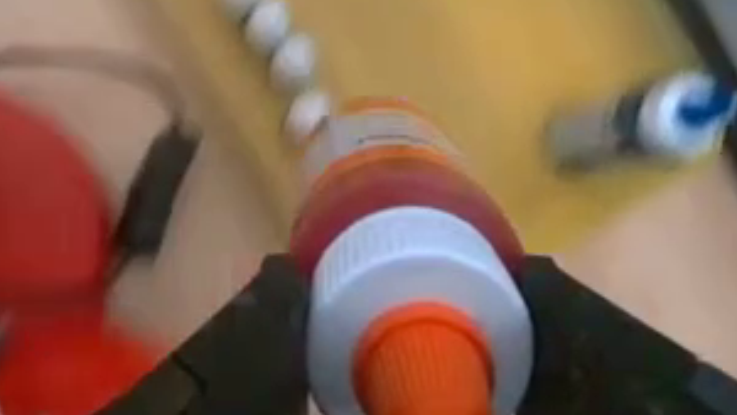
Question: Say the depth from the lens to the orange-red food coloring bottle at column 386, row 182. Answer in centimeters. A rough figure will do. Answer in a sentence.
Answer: From the lens, the orange-red food coloring bottle at column 386, row 182 is about 11 centimeters away.

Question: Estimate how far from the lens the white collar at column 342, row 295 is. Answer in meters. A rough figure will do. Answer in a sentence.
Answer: Seen from the camera, the white collar at column 342, row 295 lies at a depth of 0.09 meters.

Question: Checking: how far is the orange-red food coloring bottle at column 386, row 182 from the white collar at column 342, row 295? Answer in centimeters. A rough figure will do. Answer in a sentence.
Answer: In the real scene, the orange-red food coloring bottle at column 386, row 182 and the white collar at column 342, row 295 are separated by 2 centimeters, point to point.

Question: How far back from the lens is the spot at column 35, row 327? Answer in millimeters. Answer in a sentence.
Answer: The spot at column 35, row 327 has a depth from the camera of 323 millimeters.

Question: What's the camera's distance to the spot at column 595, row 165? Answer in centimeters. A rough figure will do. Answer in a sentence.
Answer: Looking through the camera, the spot at column 595, row 165 is about 39 centimeters away.

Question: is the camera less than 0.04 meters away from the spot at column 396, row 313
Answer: no

